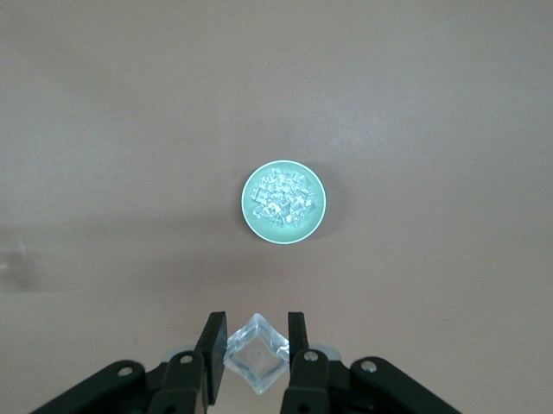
To grasp the ice cube located at 256,354, the gripper must open about 3 centimeters.
The camera sees the ice cube located at 256,354 at a depth of 18 centimeters.
